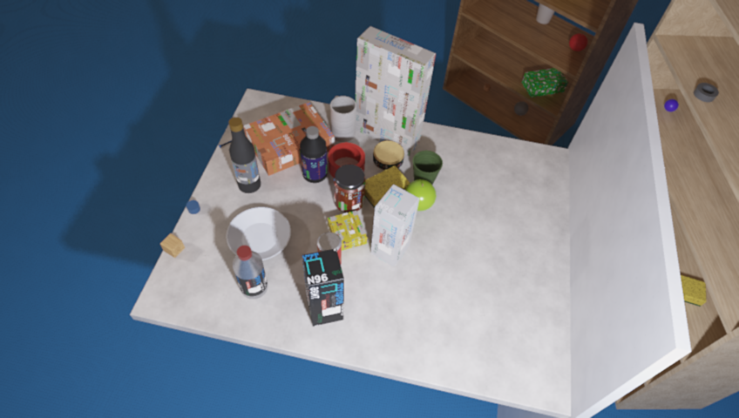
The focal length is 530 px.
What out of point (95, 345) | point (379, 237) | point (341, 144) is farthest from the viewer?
point (95, 345)

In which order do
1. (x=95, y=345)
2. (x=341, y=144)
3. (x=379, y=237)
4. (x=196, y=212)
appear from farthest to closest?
(x=95, y=345)
(x=341, y=144)
(x=196, y=212)
(x=379, y=237)

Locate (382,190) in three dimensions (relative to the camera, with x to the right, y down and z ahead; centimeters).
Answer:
(3.2, -4.8, 135.4)

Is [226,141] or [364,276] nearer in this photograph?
[364,276]

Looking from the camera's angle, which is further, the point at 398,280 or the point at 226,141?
the point at 226,141

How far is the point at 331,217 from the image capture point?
1.300 m

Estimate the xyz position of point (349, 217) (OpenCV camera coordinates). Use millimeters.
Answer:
(-48, 20, 1302)

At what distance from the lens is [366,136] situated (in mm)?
1501

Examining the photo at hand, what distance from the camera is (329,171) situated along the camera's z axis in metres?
1.408

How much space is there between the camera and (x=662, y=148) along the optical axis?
1.576 meters

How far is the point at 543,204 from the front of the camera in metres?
1.391

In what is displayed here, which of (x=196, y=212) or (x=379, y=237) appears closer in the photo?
(x=379, y=237)

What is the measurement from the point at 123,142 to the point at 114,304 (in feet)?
2.587

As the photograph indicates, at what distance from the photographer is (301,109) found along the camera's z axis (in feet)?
4.829

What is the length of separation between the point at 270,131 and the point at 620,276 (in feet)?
3.006

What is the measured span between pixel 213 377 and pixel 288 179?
0.786 m

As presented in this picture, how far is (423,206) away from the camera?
1.314 metres

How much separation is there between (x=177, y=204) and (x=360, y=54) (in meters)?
1.194

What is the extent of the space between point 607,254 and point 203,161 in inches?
68.16

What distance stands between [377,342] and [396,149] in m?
0.536

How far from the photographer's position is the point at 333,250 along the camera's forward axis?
1.051m

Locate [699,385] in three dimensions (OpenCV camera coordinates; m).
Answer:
(0.964, 0.516, 1.542)

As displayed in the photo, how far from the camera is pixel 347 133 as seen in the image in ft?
4.788
